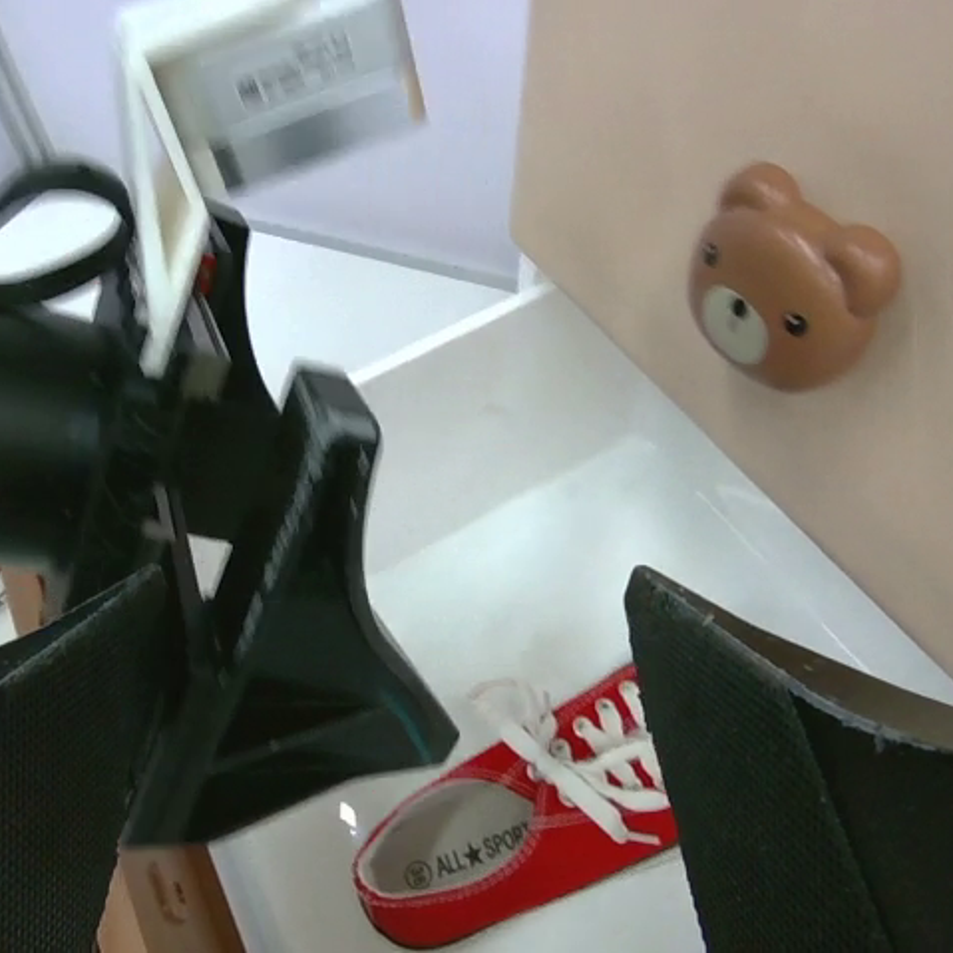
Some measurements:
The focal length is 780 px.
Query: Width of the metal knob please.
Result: can't see any metal knob
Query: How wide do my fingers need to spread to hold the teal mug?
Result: can't see any teal mug
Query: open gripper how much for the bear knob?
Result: approx. 5.2 cm
